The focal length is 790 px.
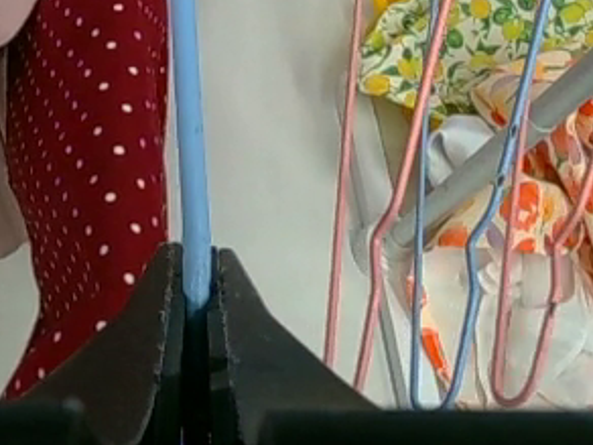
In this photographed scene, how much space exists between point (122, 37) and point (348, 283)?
1.531 feet

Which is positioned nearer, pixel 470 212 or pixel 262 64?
pixel 470 212

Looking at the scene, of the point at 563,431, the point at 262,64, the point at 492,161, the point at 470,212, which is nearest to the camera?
the point at 563,431

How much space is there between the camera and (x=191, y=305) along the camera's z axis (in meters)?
0.110

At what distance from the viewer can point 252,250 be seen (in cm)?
70.4

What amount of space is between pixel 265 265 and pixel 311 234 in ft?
0.188

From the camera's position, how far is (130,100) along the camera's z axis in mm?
282

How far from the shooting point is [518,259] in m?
0.698

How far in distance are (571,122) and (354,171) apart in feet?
0.658

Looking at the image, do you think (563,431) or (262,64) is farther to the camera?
(262,64)

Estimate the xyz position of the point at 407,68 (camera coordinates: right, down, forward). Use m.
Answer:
(0.103, -0.146, 0.752)

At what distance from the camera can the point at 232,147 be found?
0.738m

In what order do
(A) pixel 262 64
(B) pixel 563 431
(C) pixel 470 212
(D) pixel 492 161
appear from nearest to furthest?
(B) pixel 563 431 → (D) pixel 492 161 → (C) pixel 470 212 → (A) pixel 262 64

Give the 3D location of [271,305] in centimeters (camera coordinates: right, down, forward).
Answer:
(-2.3, 7.1, 69.1)

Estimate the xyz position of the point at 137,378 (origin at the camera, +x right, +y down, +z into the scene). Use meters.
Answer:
(-0.017, 0.016, 0.083)

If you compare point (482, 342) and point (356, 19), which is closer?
point (482, 342)

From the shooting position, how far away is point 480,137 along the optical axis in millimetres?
703

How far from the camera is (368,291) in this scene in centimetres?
73.0

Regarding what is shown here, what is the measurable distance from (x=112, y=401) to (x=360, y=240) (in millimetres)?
654

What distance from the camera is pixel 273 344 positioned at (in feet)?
0.311

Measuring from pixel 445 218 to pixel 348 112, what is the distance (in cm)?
17.0

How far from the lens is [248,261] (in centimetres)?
69.9

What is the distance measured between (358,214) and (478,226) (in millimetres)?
135
